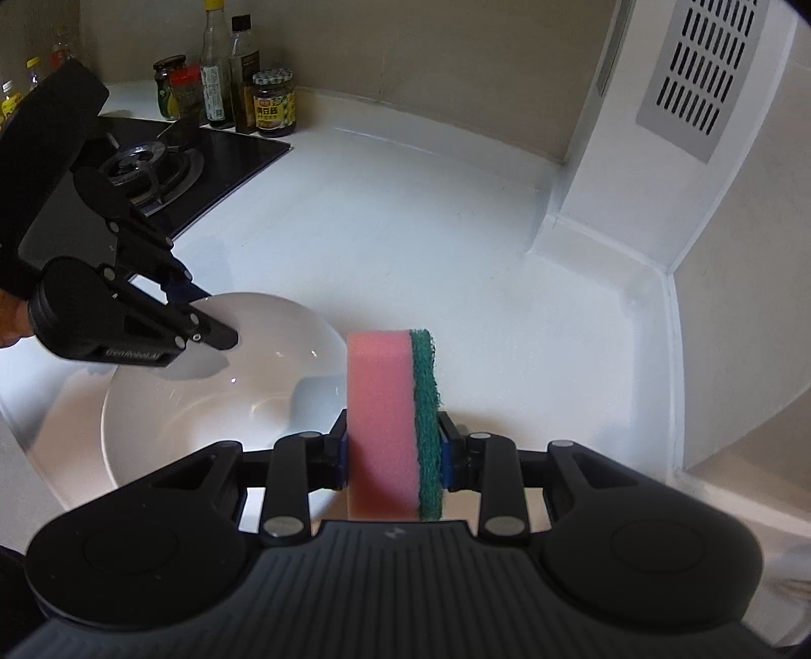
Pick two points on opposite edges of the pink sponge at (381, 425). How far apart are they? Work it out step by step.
Actual span ≈ 2.0 cm
Edges: (347, 426), (414, 425)
Apparent span = √((414 − 347)² + (426 − 425)²) = 67 px
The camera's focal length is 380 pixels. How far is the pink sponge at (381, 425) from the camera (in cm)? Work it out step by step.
Distance = focal length × actual span ÷ apparent span = 380 × 2.0 ÷ 67 = 11.3 cm
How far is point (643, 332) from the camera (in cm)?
32.5
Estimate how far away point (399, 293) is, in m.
0.340
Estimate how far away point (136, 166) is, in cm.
36.9
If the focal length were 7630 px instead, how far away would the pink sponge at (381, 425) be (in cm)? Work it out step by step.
Distance = focal length × actual span ÷ apparent span = 7630 × 2.0 ÷ 67 = 227.8 cm
